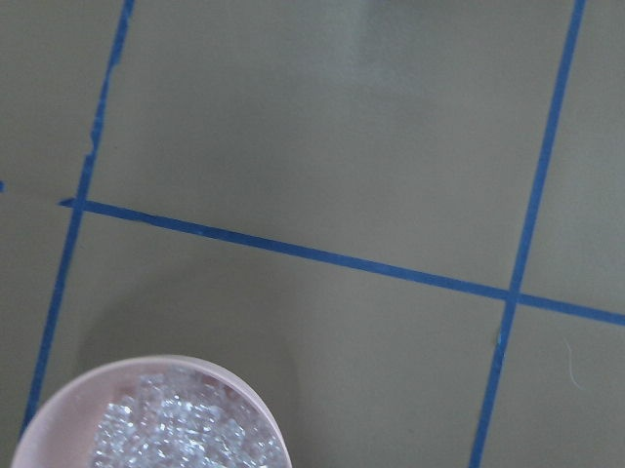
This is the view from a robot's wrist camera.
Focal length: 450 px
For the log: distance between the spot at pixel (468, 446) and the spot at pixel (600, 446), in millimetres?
Somewhere around 123 mm.

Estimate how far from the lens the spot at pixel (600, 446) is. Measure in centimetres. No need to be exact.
It's roughly 41 cm from the lens.

